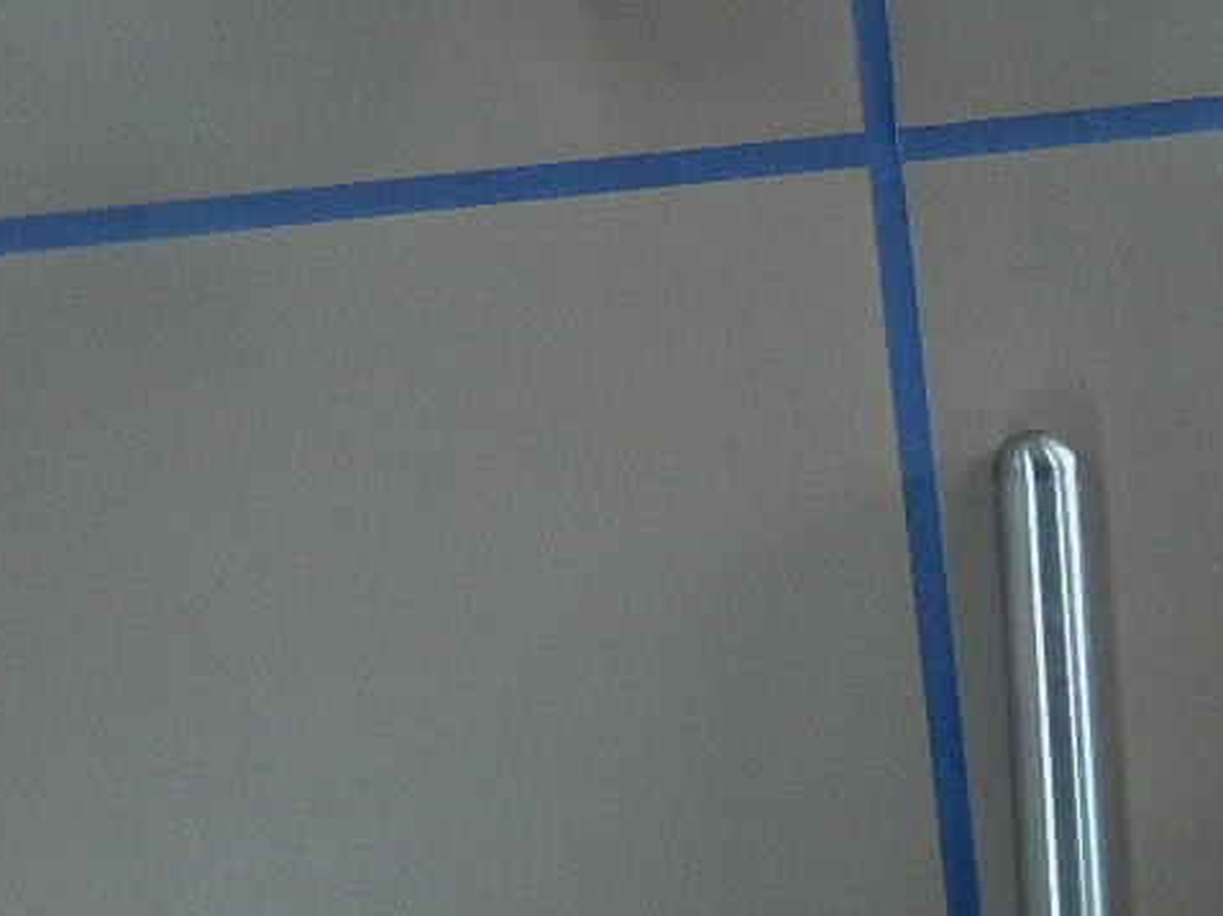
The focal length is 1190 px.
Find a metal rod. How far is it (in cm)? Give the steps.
Position in the image: (1042, 518)
Opposite edges: (1008, 680), (1092, 675)
Size in the image = √((1092 − 1008)² + (680 − 675)²) = 84 px
Actual size ≈ 2.3 cm
Depth = focal length × actual size / size in the image = 1190 × 2.3 / 84 = 32.6 cm
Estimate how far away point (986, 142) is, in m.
0.34
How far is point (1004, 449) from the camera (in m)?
0.33
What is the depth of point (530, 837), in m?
0.33
